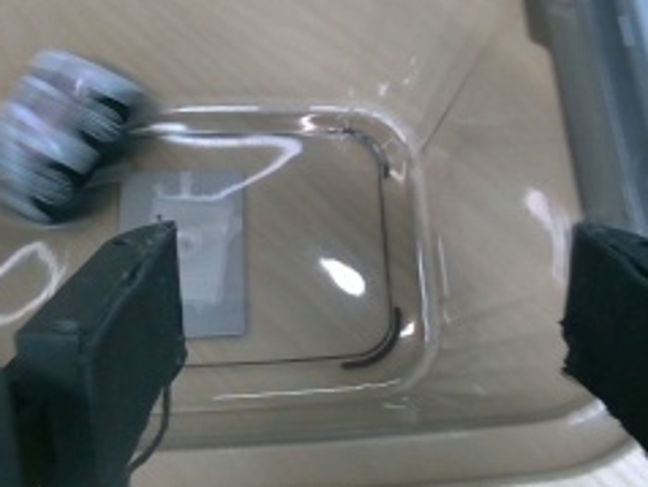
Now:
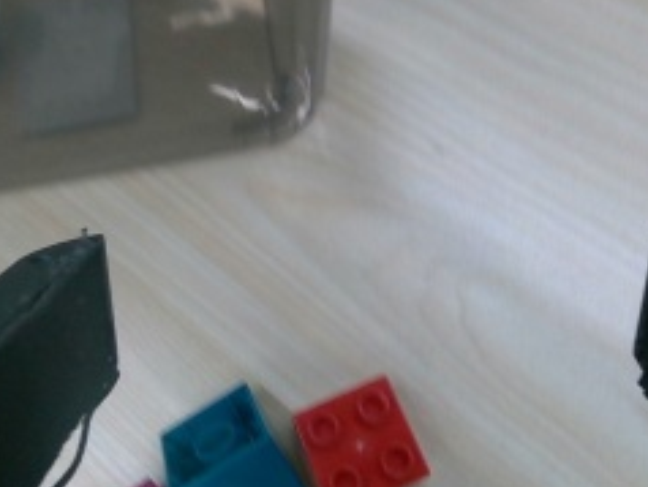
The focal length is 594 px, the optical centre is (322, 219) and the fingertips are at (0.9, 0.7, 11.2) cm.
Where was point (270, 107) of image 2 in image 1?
[382, 347]
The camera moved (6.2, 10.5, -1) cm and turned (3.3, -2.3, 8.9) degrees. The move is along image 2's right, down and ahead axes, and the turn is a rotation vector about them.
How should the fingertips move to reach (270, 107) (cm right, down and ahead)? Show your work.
Match in image 1: (382, 347)
Lens distortion: small
Corrected for the turn = (382, 347) rotated by (-3.3, 2.3, -8.9) degrees = (429, 371)
Parallax in y = 371 - 107 = 264 px
Pixels from centre = 371 - 219 = 152 px
Depth = (focal length * move down - pixels from centre * move ahead) / parallax = (594 * 10.5 - 152 * (-1)) / 264 = (6237 - (-152)) / 264 = 6389 / 264 = 24.2 cm
Right of the camera = (x - centre x) * depth / focal length = (270 - 322) * 24.2 / 594 = -2.1 cm
Down from the camera = (y - centre y) * depth / focal length = (107 - 219) * 24.2 / 594 = -4.6 cm
Offset = (right, down, depth) - fingertips = (-2.1, -4.6, 24.2) - (0.9, 0.7, 11.2) = (-3.0, -5.3, 13.0) cm
Is that point where the fingertips would close? no
